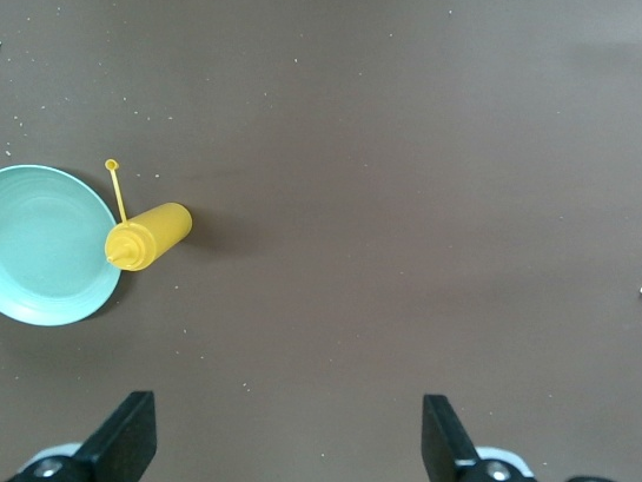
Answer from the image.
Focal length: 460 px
Could you check if the point at column 398, row 191 is closer to the camera than 10 inches?

no

Distance from the point at column 471, row 454 to the point at column 285, row 80? Give it in inches. Number only.

19.2

Which of these two is further from the camera: the point at column 471, row 454, the point at column 584, row 139?

point at column 584, row 139

Let me check the distance from the point at column 103, row 332 to the point at column 398, row 191. Give it in inches. Number only.

16.7

distance from camera to the point at column 103, row 332? Give it in inches. Number only.

23.4

What's the spatial distance between the point at column 584, row 139 and the point at column 77, row 396? Give it in inches. Number only.

29.0

Estimate the distance between the camera and the point at column 376, row 338. Give it in inches. Number only.

23.7

From where this photo was taken, how far away is the point at column 285, row 80? Give it in inches. Number only.

20.9

